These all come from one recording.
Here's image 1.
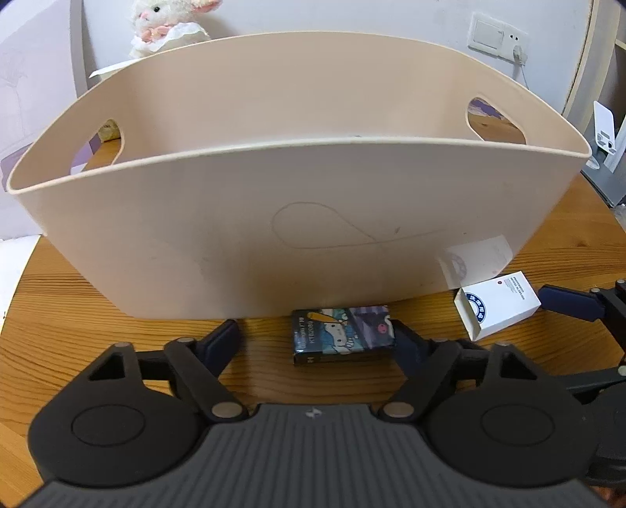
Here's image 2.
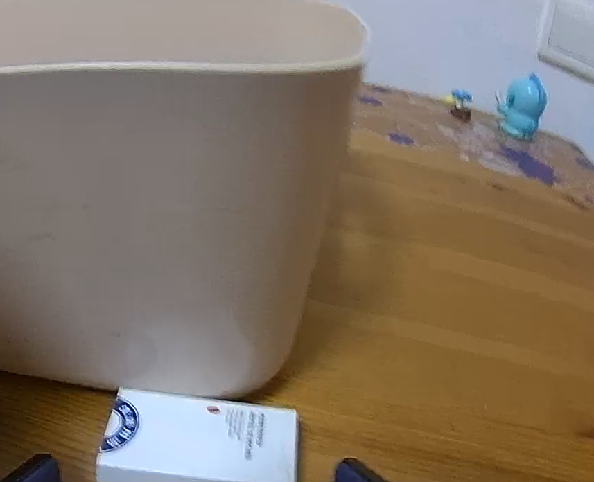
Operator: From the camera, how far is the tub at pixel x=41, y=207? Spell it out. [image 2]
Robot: Eleven centimetres.
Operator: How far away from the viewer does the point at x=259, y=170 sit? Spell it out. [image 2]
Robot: Eleven centimetres.
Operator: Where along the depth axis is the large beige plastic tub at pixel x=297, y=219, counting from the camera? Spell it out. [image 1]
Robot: Nine centimetres.
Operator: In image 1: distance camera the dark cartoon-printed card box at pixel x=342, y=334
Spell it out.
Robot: Thirteen centimetres.
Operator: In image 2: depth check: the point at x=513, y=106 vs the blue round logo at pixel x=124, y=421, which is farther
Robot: The point at x=513, y=106.
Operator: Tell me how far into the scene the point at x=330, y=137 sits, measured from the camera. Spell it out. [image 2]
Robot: Twelve centimetres.
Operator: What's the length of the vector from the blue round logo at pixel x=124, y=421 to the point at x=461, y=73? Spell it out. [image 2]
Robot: Fifty-six centimetres.
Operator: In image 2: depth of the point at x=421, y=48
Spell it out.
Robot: Fifty-six centimetres.
